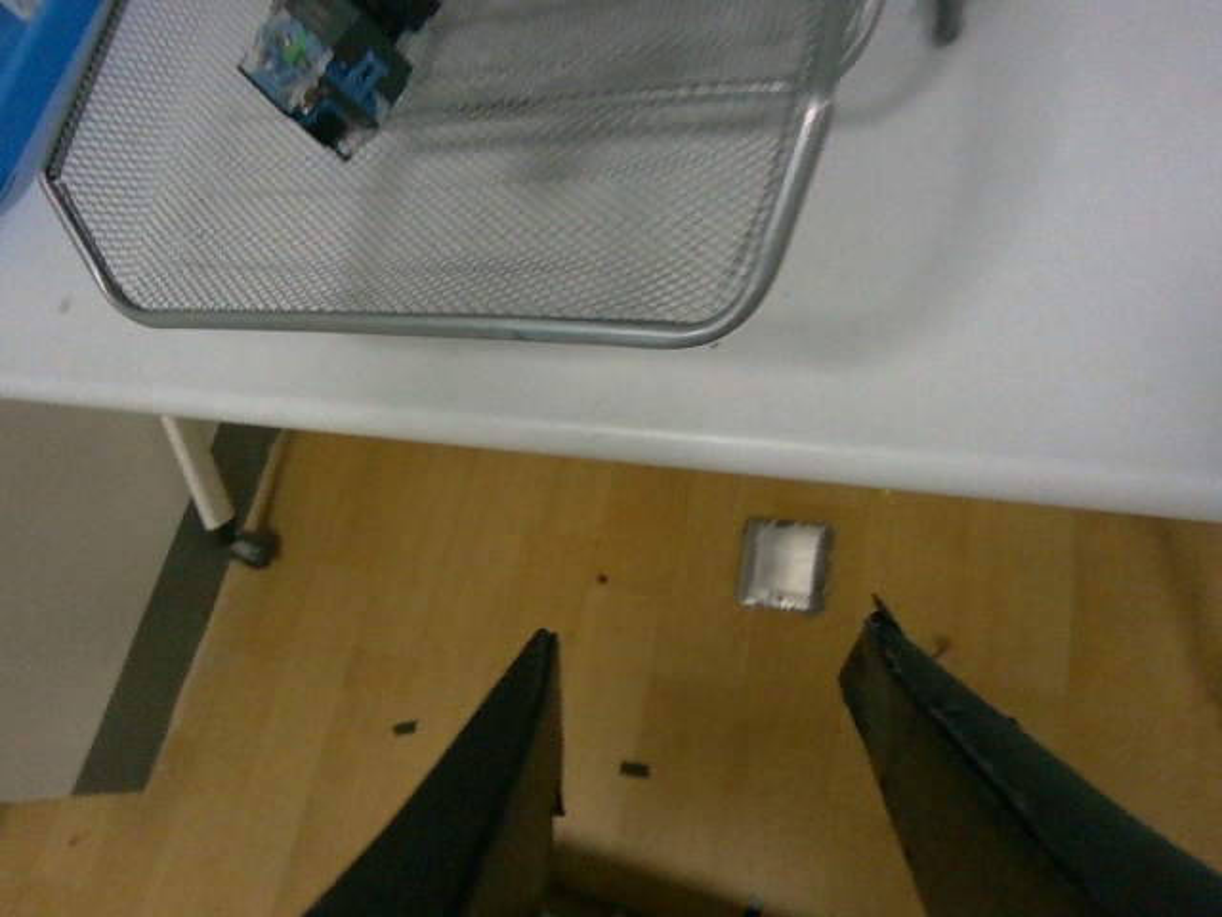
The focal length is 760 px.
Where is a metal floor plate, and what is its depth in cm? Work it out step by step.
Position in the image: (787, 568)
Edges: (780, 611), (790, 521)
Apparent size = √((790 − 780)² + (611 − 521)²) = 91 px
Real size ≈ 11.2 cm
Depth = focal length × real size ÷ apparent size = 760 × 11.2 ÷ 91 = 93.5 cm
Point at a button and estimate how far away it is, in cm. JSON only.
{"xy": [329, 56], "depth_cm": 23.1}
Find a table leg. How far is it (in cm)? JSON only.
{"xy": [201, 478], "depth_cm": 116.9}
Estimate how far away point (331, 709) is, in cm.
109.9
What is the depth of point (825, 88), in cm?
15.9
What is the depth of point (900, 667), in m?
0.086
